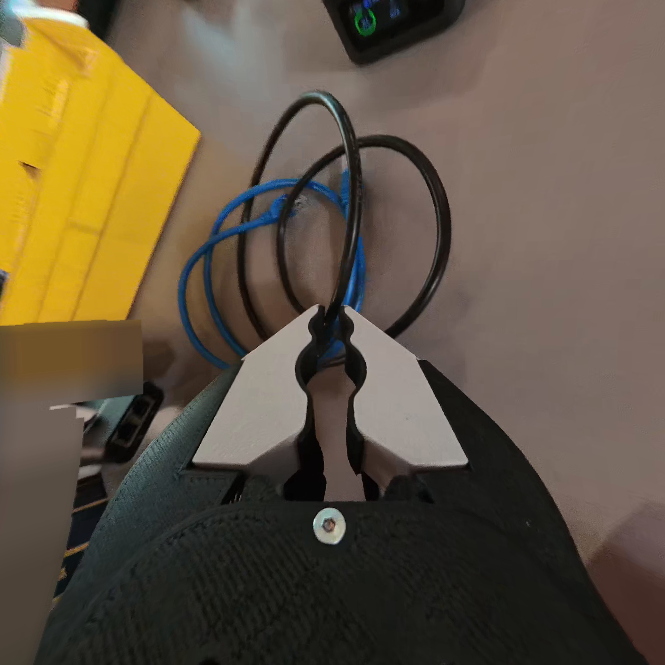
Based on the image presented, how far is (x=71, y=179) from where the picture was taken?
0.228 metres

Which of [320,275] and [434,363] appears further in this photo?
[320,275]

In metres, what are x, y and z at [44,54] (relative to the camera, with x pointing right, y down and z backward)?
(-0.310, -0.299, -0.300)

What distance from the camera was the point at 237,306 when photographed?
250mm

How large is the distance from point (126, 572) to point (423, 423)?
66 millimetres

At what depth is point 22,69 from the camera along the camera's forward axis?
0.974 ft

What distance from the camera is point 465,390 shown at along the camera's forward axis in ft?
0.508

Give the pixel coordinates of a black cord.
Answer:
[439, 230]

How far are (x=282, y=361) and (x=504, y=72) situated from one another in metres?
0.202

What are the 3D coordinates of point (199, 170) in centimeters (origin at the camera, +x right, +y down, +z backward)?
(-13.8, -16.8, -29.0)

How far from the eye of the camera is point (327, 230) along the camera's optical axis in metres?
0.207

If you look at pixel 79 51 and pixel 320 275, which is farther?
pixel 79 51

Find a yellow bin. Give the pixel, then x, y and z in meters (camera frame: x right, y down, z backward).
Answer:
(72, 187), at (-0.216, -0.121, -0.232)

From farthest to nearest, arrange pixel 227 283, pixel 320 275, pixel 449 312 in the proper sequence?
pixel 227 283 → pixel 320 275 → pixel 449 312

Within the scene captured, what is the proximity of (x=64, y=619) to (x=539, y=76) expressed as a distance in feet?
0.845

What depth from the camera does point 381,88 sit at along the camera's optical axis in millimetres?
193

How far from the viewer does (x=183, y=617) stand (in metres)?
0.040

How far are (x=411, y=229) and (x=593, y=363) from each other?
0.117m

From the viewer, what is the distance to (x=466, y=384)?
15.5 cm

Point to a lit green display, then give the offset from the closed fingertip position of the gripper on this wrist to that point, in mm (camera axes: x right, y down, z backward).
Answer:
(396, 25), offset (39, -175, -18)

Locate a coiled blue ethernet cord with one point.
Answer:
[191, 265]

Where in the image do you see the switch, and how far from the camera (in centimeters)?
(133, 428), 17.9 centimeters
